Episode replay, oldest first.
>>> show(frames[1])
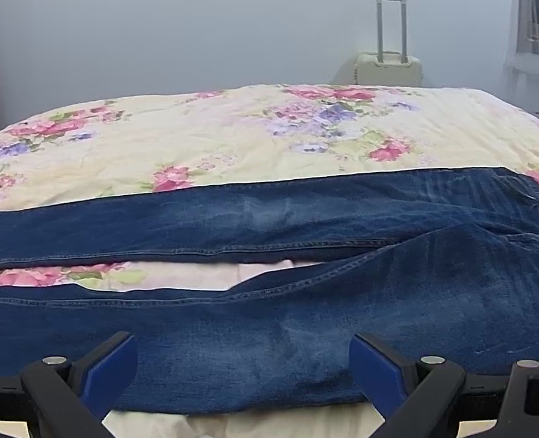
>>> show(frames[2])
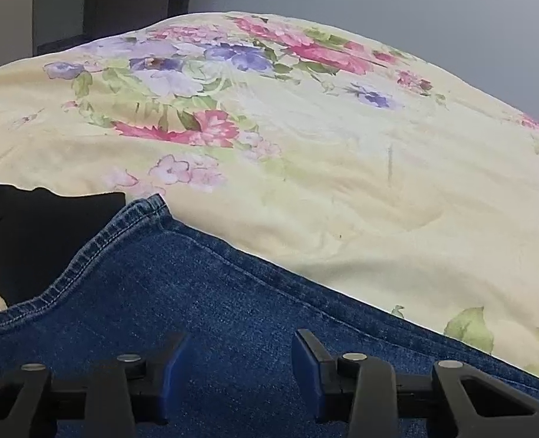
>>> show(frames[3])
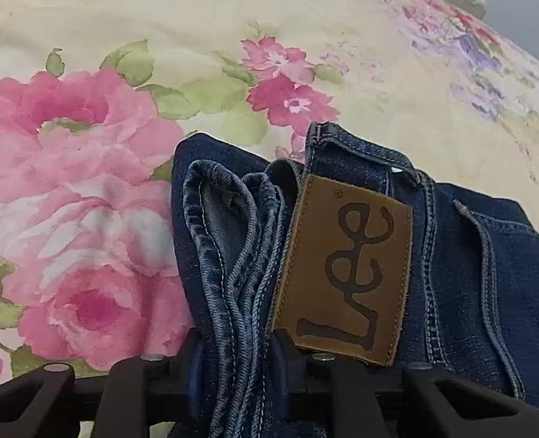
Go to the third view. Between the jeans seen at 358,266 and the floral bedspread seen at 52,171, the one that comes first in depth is the jeans.
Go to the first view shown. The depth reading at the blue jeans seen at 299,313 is 47.7 cm.
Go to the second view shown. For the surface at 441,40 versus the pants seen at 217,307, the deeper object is the surface at 441,40.
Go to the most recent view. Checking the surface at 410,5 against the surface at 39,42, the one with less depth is the surface at 39,42.
